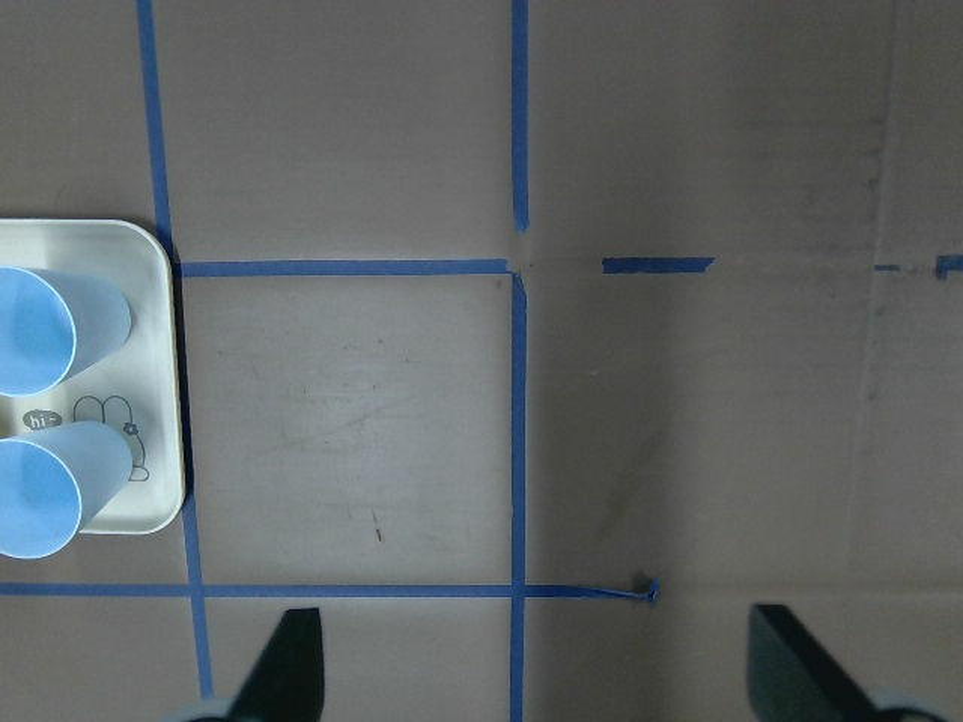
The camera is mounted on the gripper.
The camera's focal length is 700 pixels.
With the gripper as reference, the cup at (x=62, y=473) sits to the left.
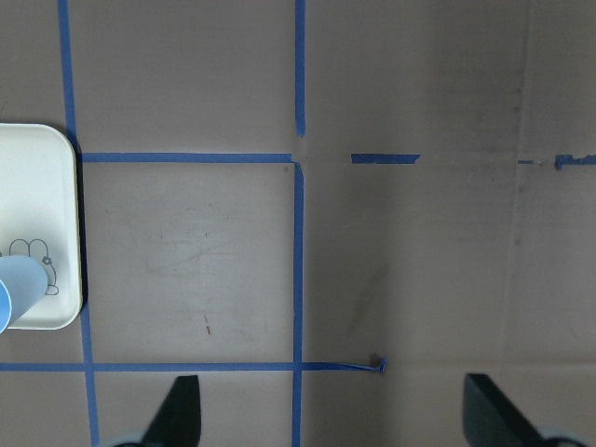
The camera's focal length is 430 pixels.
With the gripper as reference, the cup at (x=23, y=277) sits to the left.
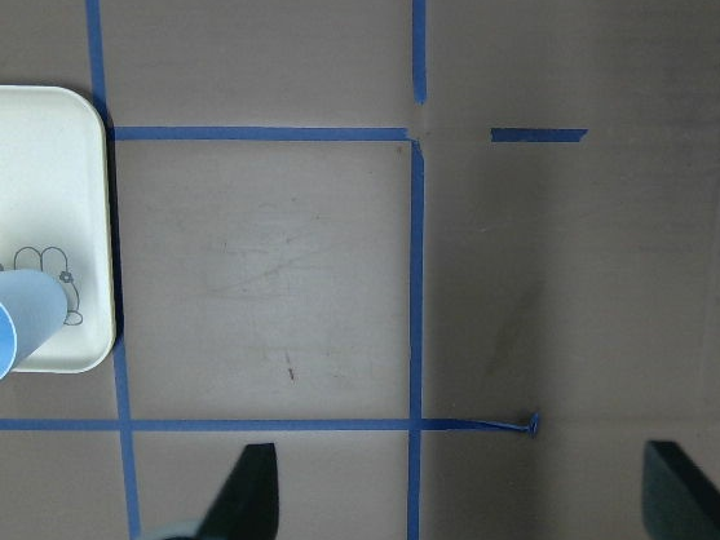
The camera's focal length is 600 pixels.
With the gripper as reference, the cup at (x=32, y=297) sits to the left.
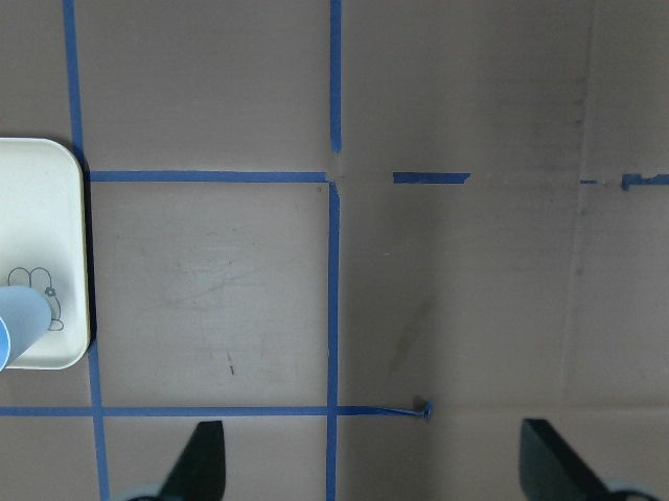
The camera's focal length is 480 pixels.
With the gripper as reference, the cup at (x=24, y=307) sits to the left.
